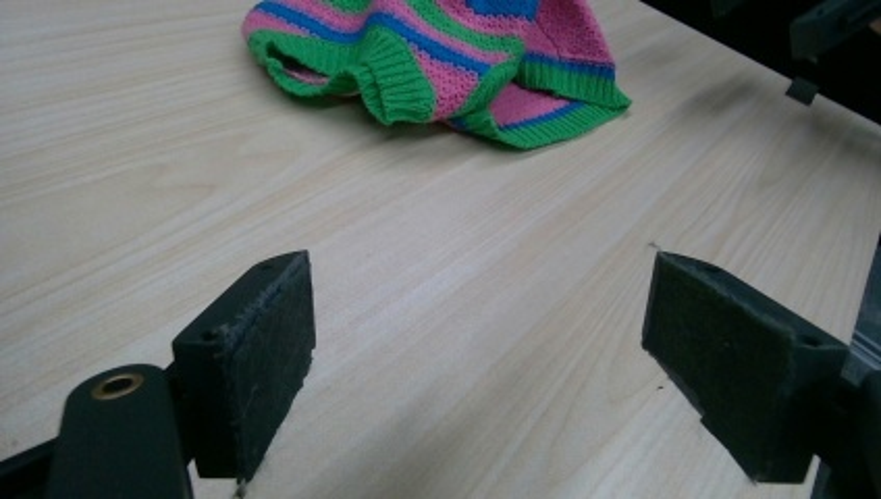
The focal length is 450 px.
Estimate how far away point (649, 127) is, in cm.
29.1
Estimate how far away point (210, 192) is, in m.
0.18
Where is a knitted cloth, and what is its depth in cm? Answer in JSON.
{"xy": [493, 67], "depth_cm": 22.7}
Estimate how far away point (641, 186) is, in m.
0.25
